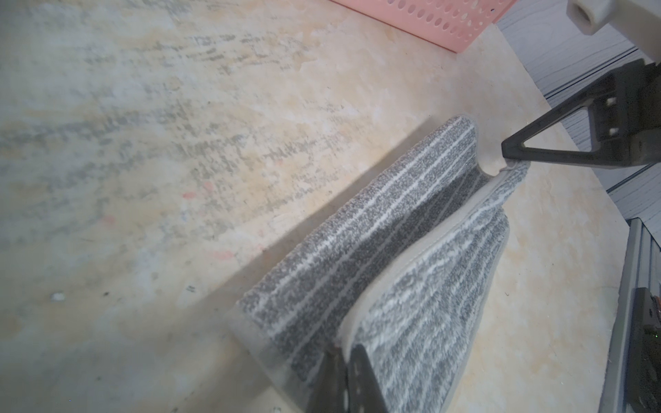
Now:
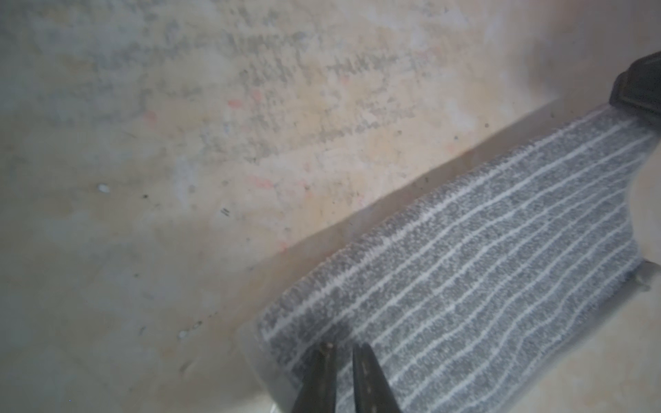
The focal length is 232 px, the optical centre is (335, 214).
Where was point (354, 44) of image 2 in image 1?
[282, 136]
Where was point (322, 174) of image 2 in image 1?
[275, 236]
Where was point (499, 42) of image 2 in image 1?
[382, 121]
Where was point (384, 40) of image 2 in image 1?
[303, 130]
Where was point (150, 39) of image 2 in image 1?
[106, 157]
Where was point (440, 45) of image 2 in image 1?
[344, 129]
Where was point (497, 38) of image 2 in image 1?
[380, 119]
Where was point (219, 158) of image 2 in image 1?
[179, 243]
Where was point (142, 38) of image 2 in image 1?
[98, 157]
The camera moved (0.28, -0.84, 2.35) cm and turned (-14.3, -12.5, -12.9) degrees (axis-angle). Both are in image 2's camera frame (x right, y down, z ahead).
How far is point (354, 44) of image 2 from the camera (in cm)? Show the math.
Same point in image 1: (282, 136)
Lens distortion: small, but non-square pixels can throw off triangulation
Estimated depth ≈ 11.9 cm
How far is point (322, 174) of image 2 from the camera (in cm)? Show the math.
Same point in image 1: (275, 236)
Lens distortion: small
Without the rotation = (275, 236) rotated by (14.3, 12.5, 12.9) degrees = (329, 170)
Parallax in x = 329 − 322 = 7 px, too small to triangulate
Estimated depth ≈ 11.3 cm
